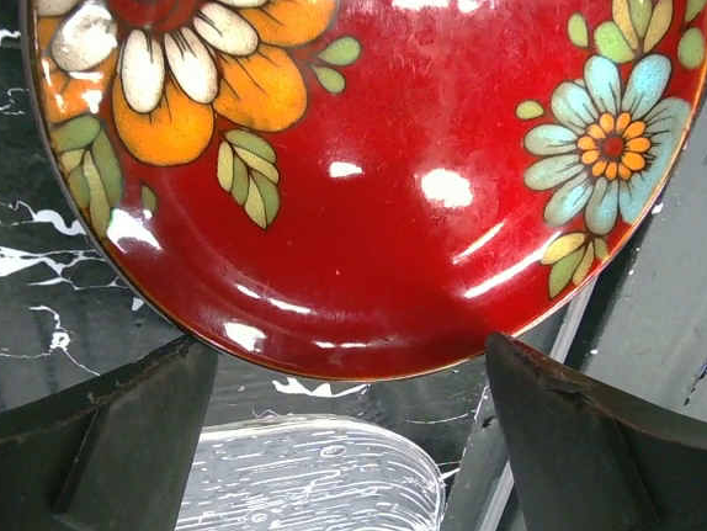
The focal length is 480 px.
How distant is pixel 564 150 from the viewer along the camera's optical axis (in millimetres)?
137

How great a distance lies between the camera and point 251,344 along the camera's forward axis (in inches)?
5.38

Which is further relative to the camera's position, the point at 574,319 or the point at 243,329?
the point at 574,319

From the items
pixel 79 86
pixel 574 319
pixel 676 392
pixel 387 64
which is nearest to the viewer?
pixel 79 86

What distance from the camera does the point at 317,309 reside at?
0.14 m

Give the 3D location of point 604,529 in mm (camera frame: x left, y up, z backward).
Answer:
(-42, -44, -78)

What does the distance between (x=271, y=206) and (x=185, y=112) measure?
0.102 feet

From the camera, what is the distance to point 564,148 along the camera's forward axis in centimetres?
13.7

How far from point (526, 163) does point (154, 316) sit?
0.387 feet

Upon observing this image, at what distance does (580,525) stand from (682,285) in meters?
0.14

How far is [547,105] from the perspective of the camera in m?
0.13

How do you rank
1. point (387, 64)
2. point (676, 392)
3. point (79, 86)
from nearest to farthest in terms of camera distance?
point (79, 86), point (387, 64), point (676, 392)

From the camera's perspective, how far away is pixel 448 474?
212 mm

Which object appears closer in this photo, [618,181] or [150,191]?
[150,191]

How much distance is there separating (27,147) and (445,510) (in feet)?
0.75

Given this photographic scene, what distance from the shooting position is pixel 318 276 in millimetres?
140

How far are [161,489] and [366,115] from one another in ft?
0.34

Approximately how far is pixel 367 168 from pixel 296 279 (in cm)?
3.7

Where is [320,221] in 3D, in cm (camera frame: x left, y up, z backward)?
(0.9, 1.2, -13.4)

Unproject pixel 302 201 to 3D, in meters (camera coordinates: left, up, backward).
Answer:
(0.014, 0.017, -0.130)

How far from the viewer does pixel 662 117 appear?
13.0cm

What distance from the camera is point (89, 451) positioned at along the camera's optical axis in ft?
0.26
